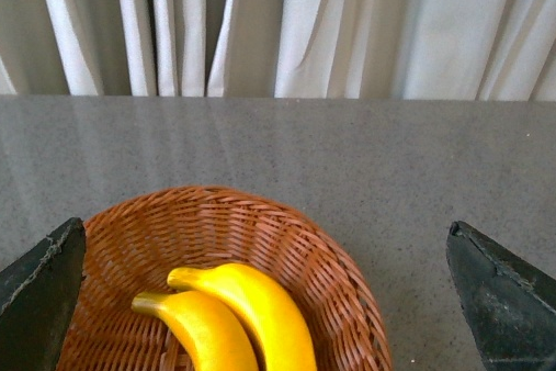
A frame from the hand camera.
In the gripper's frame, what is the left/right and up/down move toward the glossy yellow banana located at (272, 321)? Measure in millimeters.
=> You'd move 19 mm right and 173 mm down.
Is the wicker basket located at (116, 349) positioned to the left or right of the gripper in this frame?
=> Left, I think.
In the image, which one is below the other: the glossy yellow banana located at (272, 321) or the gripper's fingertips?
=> In the image, the glossy yellow banana located at (272, 321) is below the gripper's fingertips.
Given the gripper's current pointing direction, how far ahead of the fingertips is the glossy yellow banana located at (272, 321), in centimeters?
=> About 10.6 cm.
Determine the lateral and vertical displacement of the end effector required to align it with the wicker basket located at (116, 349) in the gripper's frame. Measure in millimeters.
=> Move the gripper 89 mm left and 215 mm down.
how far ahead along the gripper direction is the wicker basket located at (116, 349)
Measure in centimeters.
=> About 11.3 cm, forward only.
